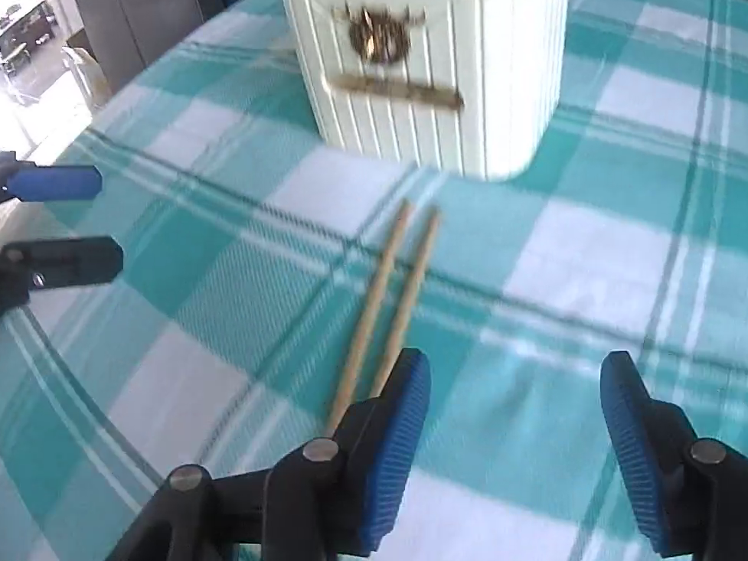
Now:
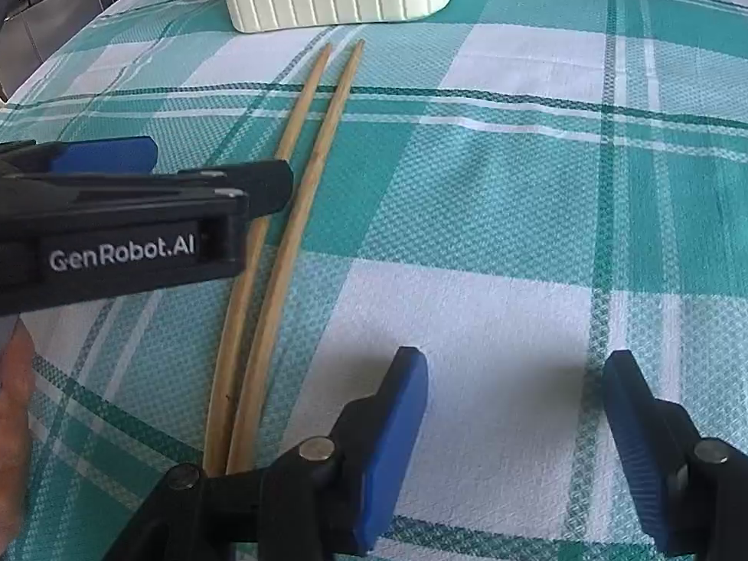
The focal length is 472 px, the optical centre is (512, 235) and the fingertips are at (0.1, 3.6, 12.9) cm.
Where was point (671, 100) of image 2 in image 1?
[708, 335]
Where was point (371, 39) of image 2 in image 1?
[450, 205]
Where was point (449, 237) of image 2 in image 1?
[484, 461]
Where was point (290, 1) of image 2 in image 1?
[375, 135]
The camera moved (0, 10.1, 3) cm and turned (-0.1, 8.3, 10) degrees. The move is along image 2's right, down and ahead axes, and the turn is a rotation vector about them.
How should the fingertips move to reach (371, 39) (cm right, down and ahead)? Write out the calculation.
Match in image 1: (450, 205)
Lens distortion: too large to triangulate
Depth by eye ~ 24.6 cm
Right of the camera ~ -8.1 cm
Down from the camera ~ -11.3 cm
From the fingertips = (right, down, depth) - fingertips = (-8.1, -11.3, 24.6) - (0.1, 3.6, 12.9) = (-8.2, -14.9, 11.7) cm
Between the fingers? no
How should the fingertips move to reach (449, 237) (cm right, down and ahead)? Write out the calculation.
Match in image 1: (484, 461)
Lens distortion: too large to triangulate
Depth by eye ~ 15.4 cm
Right of the camera = (x - centre x) * depth / focal length = (449 - 512) * 15.4 / 472 = -2.1 cm
Down from the camera = (y - centre y) * depth / focal length = (237 - 235) * 15.4 / 472 = 0.1 cm
From the fingertips = (right, down, depth) - fingertips = (-2.1, 0.1, 15.4) - (0.1, 3.6, 12.9) = (-2.2, -3.5, 2.5) cm
Between the fingers? no
